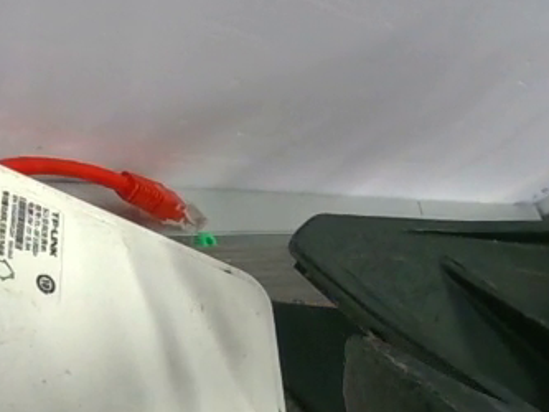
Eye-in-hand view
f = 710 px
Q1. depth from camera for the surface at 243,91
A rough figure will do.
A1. About 23 cm

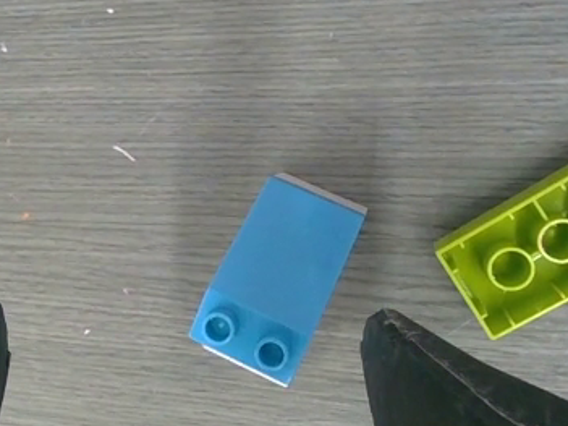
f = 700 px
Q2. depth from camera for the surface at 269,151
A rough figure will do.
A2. About 24 cm

